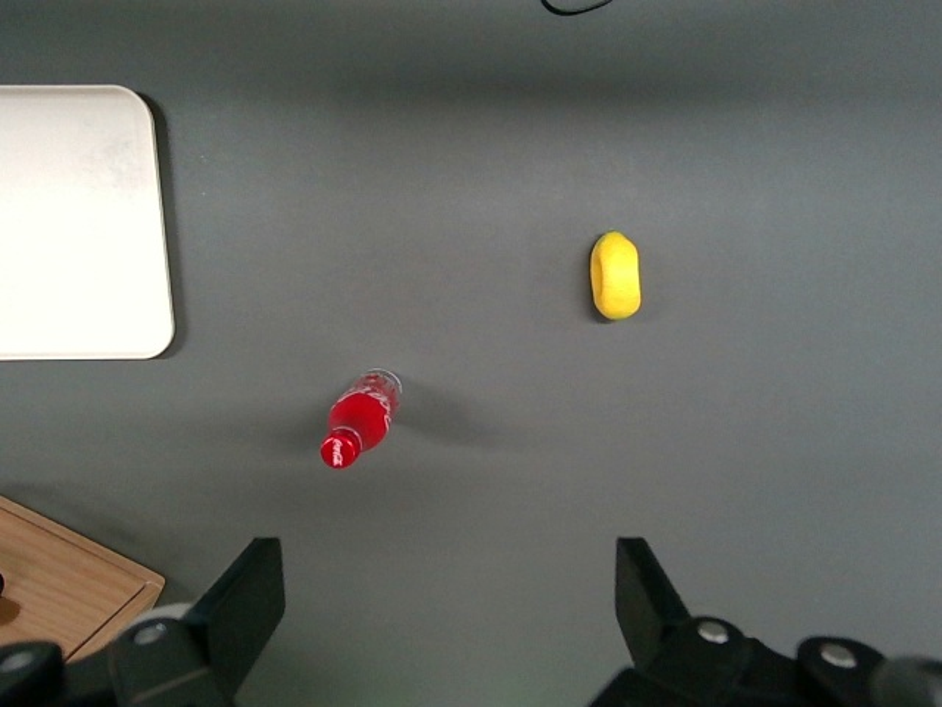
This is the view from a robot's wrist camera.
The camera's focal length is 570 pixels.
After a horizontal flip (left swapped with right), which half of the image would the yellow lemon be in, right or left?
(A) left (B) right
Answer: A
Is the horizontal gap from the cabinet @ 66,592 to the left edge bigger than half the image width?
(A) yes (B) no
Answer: B
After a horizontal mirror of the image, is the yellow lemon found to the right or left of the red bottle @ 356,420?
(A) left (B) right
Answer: A
